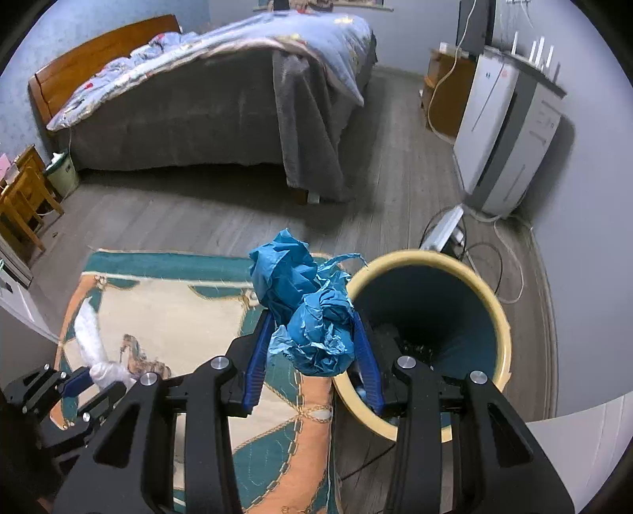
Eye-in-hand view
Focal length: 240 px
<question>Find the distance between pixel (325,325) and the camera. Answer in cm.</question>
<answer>10.5 cm.</answer>
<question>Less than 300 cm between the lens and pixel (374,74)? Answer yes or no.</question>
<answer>Yes.</answer>
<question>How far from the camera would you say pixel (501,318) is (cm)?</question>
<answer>25.9 cm.</answer>
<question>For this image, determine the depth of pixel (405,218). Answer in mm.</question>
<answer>729 mm.</answer>
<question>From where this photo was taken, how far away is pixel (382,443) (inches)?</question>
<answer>14.9 in.</answer>
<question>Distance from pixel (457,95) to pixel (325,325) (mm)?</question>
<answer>1414 mm.</answer>
